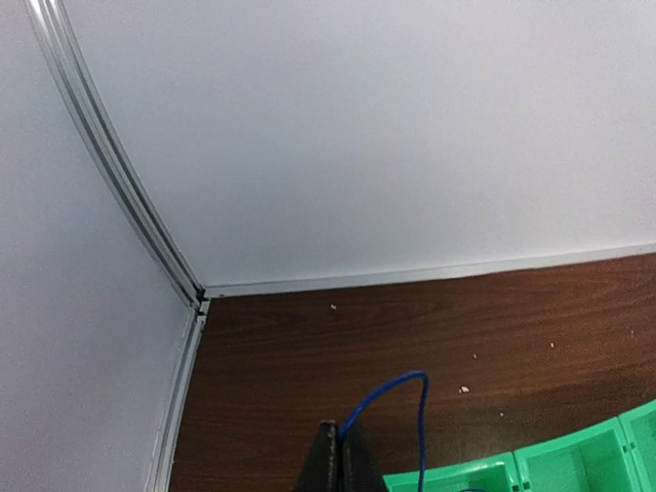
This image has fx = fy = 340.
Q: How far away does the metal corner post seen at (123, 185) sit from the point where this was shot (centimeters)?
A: It's 38.9 cm away.
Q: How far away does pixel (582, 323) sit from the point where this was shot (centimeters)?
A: It's 39.4 cm away.
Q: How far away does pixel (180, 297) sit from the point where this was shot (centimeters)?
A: It's 53.0 cm away.
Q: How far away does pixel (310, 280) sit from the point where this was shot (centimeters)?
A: It's 53.1 cm away.
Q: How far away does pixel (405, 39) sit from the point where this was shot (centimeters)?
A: It's 29.2 cm away.
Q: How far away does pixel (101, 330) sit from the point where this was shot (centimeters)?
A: It's 33.9 cm away.
